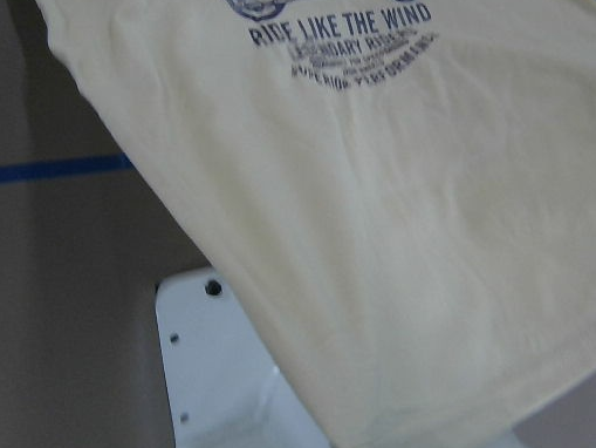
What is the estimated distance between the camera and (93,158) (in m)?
0.340

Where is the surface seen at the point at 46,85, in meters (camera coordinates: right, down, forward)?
(-0.146, -0.081, 0.320)

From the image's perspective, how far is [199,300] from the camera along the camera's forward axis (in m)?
0.383

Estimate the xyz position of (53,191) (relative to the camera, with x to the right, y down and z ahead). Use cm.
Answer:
(-14.8, -2.0, 33.6)

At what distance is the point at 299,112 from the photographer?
0.352 meters

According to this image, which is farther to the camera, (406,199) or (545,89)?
(545,89)

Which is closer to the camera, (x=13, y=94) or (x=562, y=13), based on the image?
(x=13, y=94)

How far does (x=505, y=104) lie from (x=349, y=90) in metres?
0.122

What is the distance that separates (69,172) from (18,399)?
14.7cm

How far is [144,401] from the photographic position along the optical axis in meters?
0.388

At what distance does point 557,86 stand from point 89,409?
0.415m

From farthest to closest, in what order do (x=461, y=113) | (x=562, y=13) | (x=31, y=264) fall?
(x=562, y=13)
(x=461, y=113)
(x=31, y=264)

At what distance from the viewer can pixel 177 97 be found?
12.49 inches

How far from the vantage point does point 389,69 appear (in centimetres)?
39.7

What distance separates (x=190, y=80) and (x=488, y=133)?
21.6 cm

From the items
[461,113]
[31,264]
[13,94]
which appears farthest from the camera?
[461,113]

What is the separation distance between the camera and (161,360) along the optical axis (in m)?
0.386

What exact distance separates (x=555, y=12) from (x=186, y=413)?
1.440ft

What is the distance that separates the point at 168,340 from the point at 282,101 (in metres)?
0.180

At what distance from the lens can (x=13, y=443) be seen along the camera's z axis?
1.170 feet

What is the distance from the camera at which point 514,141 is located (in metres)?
0.393

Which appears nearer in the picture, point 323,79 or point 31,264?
point 31,264

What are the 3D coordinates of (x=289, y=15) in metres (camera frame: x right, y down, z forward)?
(-0.006, -0.143, 0.372)
